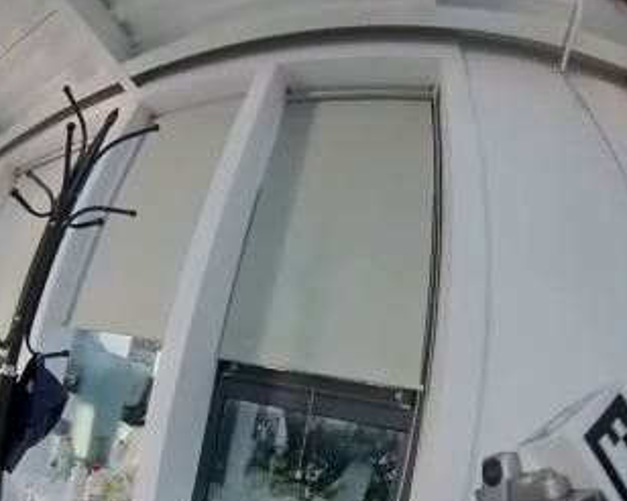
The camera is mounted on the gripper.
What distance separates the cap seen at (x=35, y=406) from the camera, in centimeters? 49.3 centimeters or so.
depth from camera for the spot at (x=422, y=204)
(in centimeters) Its depth is about 125.2 centimeters.
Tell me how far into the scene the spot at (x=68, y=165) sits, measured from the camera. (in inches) It's about 25.3 inches away.
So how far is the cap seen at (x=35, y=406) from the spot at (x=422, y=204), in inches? Somewhere around 55.9 inches.
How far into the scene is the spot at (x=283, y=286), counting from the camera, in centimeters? Depth: 117.8 centimeters.
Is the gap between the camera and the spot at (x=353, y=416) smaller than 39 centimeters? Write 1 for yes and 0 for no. 0
